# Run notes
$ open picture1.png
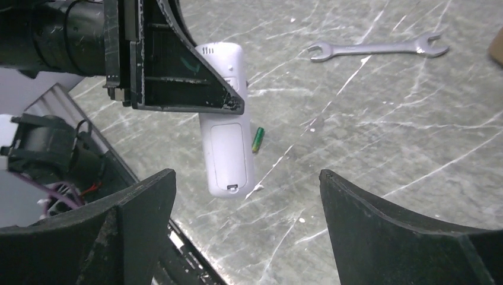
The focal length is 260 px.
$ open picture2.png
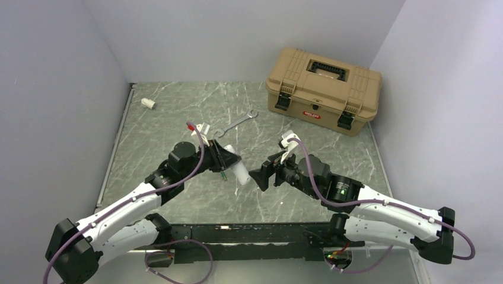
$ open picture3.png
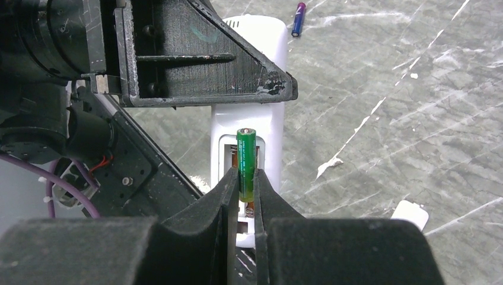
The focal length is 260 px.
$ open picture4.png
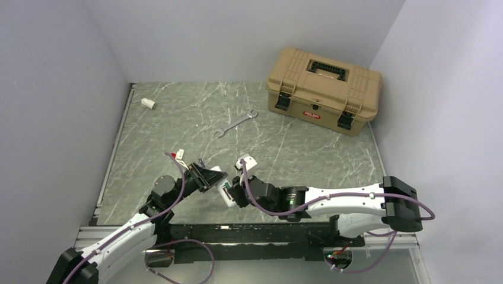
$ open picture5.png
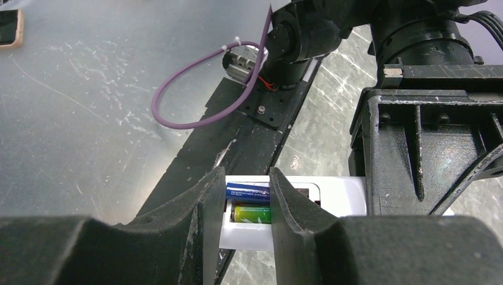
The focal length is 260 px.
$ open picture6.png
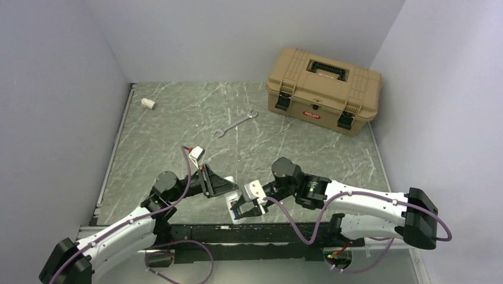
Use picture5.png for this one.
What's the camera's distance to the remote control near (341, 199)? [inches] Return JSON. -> {"value_in": 5.6}
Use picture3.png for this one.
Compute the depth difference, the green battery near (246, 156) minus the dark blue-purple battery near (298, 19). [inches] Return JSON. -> {"value_in": -7.1}
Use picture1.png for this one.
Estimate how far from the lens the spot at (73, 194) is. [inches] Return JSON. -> {"value_in": 17.3}
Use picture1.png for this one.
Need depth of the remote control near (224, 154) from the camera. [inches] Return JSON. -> {"value_in": 8.9}
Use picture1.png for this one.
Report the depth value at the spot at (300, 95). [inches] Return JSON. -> {"value_in": 17.7}
